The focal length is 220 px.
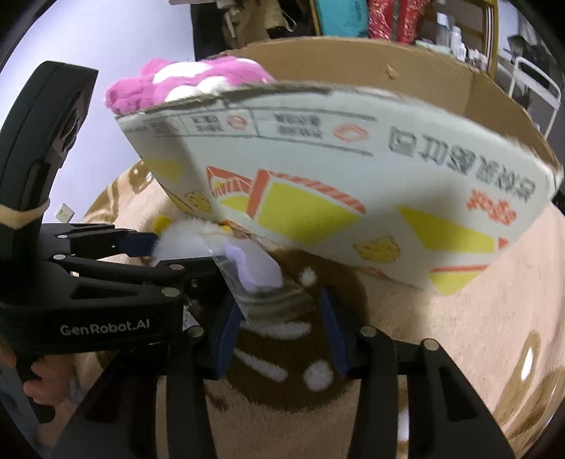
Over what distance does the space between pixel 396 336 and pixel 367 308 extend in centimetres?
2.6

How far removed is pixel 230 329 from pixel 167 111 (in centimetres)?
9.7

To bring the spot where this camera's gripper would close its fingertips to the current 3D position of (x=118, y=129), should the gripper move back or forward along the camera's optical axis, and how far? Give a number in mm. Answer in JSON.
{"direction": "forward", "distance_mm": 598}

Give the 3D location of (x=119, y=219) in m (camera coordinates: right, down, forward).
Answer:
(-0.208, -0.019, 0.222)

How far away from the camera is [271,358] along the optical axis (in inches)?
4.61

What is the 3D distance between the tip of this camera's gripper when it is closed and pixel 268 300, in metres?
0.024

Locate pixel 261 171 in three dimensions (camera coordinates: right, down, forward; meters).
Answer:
(-0.008, -0.026, 0.086)

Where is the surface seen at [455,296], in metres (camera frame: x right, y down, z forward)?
(0.116, 0.042, 0.106)

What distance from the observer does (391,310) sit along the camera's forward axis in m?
0.115

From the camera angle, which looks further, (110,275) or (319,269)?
(319,269)

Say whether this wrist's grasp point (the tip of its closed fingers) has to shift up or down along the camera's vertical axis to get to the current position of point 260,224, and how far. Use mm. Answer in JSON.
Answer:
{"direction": "up", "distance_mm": 42}

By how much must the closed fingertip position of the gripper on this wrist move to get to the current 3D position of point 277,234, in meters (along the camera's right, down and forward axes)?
(-0.003, -0.036, 0.003)

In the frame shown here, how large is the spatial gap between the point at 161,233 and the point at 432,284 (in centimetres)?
17.3

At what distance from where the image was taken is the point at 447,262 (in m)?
0.078

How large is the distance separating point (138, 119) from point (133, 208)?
0.179m

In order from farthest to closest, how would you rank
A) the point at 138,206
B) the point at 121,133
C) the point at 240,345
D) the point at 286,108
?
the point at 121,133, the point at 138,206, the point at 240,345, the point at 286,108

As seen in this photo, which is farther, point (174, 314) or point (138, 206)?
point (138, 206)

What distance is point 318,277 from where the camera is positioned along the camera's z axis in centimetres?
13.6

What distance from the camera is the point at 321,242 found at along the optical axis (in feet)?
0.381

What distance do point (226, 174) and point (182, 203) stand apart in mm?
82

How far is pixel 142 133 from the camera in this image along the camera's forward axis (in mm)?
98

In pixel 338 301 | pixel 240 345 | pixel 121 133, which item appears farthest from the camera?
pixel 121 133

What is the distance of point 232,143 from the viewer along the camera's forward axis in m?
0.078

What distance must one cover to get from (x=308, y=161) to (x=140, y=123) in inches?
3.80

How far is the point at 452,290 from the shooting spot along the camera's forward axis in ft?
0.312

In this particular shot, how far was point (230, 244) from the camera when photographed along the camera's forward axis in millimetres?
117

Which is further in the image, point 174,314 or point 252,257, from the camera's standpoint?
point 252,257
